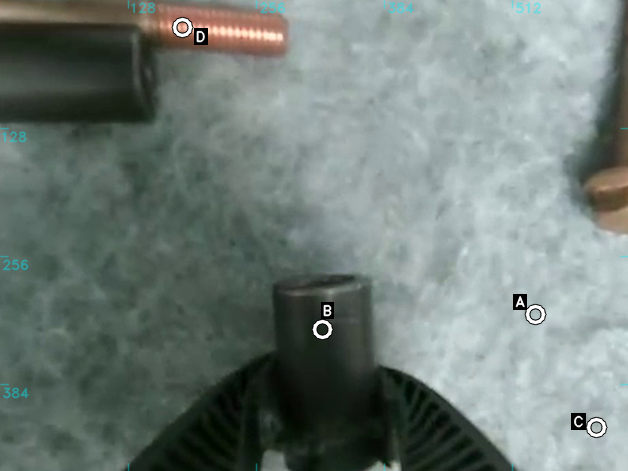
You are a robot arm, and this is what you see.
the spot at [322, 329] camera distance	10.4 cm
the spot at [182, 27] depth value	12.7 cm
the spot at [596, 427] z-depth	13.3 cm
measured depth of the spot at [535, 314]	13.6 cm
